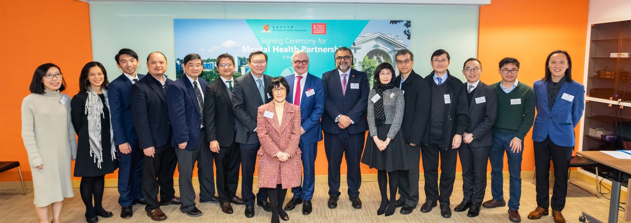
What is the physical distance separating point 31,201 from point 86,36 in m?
2.10

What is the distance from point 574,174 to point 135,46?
634cm

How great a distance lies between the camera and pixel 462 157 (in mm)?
3746

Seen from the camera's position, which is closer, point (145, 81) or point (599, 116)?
point (145, 81)

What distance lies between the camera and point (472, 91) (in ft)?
11.8

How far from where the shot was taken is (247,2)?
4371 mm

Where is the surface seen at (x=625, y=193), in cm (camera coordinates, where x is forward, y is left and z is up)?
(437, -383, -102)

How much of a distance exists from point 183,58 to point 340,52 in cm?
217

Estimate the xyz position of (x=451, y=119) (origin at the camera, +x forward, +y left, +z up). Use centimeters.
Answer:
(352, -135, -8)

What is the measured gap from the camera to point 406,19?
4.71 metres

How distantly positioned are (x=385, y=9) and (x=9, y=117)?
198 inches

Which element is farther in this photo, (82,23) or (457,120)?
(82,23)

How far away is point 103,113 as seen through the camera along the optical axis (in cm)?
343

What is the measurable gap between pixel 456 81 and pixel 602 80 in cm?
279

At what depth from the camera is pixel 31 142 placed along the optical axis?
306 cm

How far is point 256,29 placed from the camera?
4.58 meters

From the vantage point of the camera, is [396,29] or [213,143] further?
[396,29]

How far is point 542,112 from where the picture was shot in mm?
3557

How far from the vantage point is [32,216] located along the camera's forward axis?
12.3ft

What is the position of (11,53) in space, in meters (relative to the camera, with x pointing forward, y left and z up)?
(4.35, 3.74, 0.72)

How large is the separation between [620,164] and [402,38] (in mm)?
2662
